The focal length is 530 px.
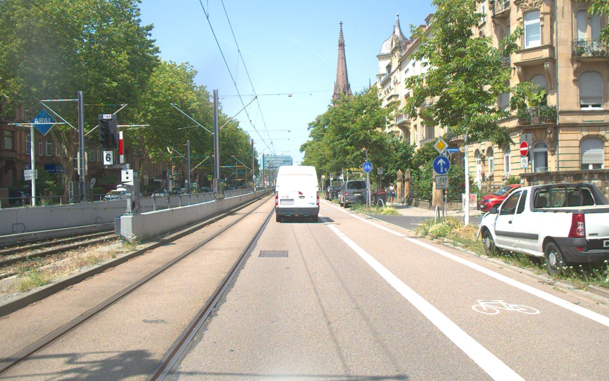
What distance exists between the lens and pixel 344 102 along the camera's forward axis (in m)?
35.7

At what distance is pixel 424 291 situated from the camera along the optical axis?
8.03 m

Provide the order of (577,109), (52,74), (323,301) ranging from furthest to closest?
(52,74) > (577,109) > (323,301)

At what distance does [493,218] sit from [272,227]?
10.6m

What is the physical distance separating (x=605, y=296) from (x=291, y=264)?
556cm

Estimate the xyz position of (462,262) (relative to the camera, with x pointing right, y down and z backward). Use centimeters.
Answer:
(334, 144, -1117)

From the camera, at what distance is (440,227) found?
16.2 meters

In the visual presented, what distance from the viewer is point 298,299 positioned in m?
7.36

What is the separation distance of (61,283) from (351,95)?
1176 inches

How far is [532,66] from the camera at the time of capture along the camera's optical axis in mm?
32461

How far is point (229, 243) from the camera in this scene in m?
14.9

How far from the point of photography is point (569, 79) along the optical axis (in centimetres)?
3145

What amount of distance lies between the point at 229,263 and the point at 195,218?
12.7 m

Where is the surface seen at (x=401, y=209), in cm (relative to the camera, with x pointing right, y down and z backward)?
(619, 114, -3363)

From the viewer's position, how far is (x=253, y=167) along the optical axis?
6576 cm

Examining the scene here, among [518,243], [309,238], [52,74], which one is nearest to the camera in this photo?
[518,243]

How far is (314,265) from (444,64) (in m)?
8.66

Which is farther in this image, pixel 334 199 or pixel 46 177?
pixel 46 177

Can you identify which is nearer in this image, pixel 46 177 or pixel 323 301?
pixel 323 301

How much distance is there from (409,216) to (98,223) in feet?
62.6

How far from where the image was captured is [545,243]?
31.6 feet

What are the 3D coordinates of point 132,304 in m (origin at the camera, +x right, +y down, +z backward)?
(-2.29, 1.45, -7.08)

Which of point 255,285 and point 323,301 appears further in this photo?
point 255,285
